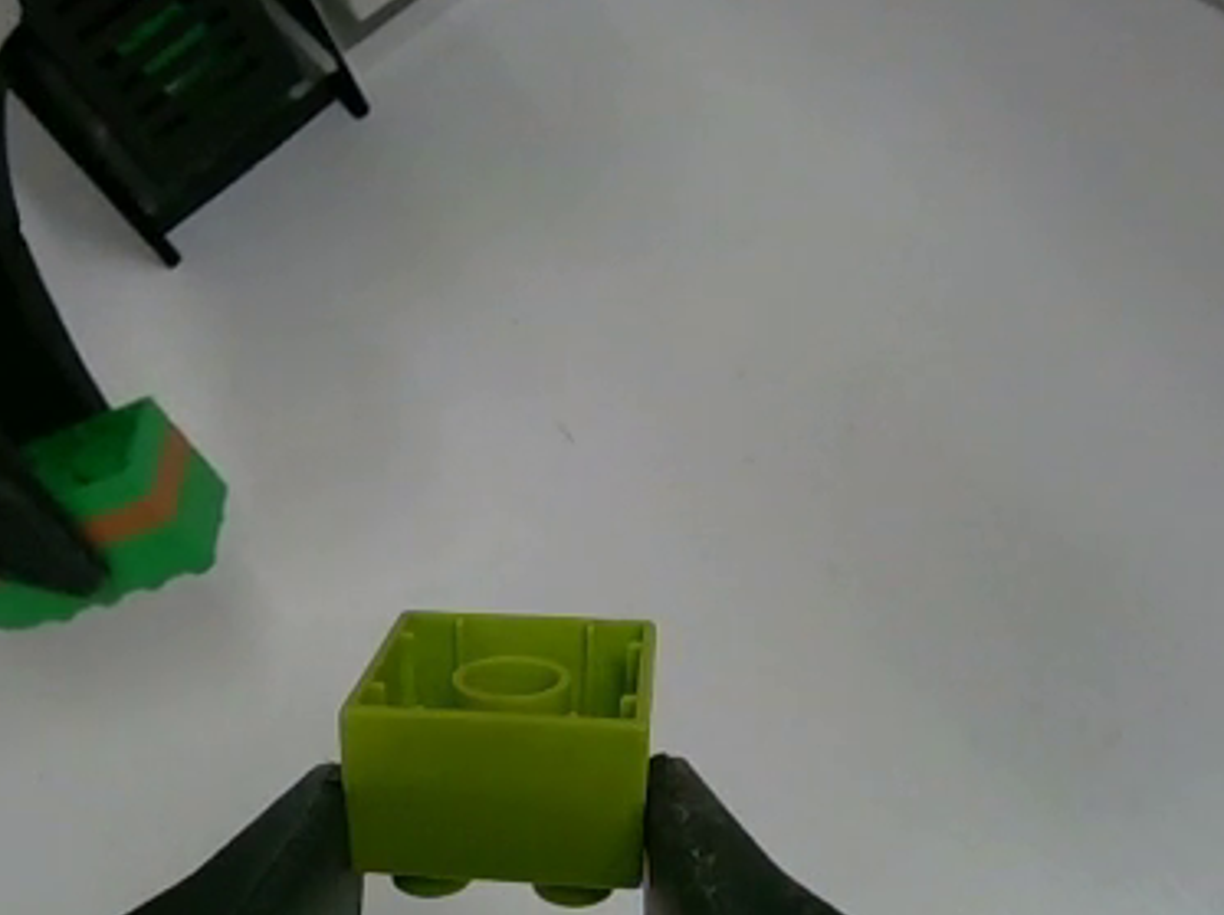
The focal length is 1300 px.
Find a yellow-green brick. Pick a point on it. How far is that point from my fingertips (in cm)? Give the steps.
Where the fingertips would meet: at (505, 790), depth ≈ 14.9 cm
Yellow-green brick: at (500, 755), depth ≈ 13.3 cm
Ahead = object depth - fingertip depth = 13.3 - 14.9 = -1.6 cm
Right of the fingertips ≈ 0.0 cm
Down from the fingertips ≈ -0.6 cm
Total distance = √(ahead² + right² + down²) = √((-1.6)² + 0.0² + (-0.6)²) = 1.7 cm
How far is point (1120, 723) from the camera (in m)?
0.379
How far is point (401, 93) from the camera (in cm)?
53.8
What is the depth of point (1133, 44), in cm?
45.7
